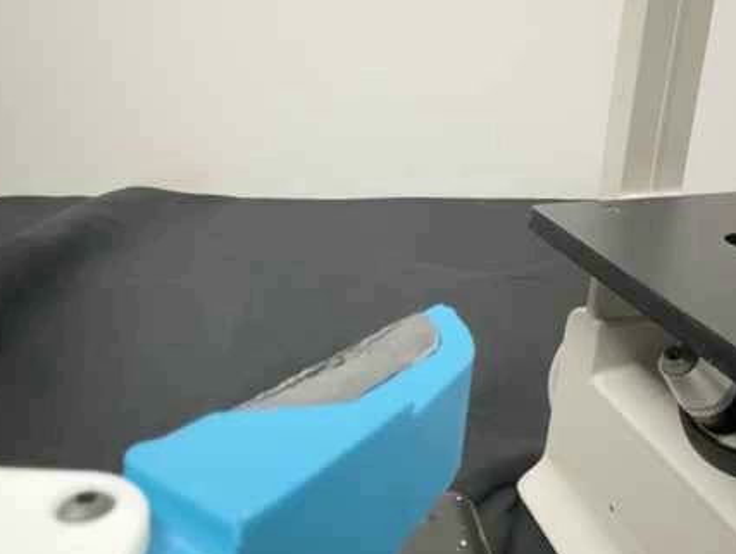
- I'm wondering how far point (676,501) is from point (49,102). I need it in inches.
- 39.2 inches
- I'm wondering how far point (173,168) is from point (161,404). I need it in inches.
- 22.0 inches
- I'm wondering how far point (705,214) is from point (169,332). I need it in inches.
- 20.3 inches
- Between point (49,102) and point (169,332), which is nearer the lens?
- Point (169,332)
- depth check: point (461,61) vs point (705,214), which is farther
- Point (461,61)
- If you measured from the camera, would point (676,501) or point (173,168) be closer?
- Point (676,501)
- Estimate how far from the lens point (161,404) is. I need it in inches.
- 24.7 inches
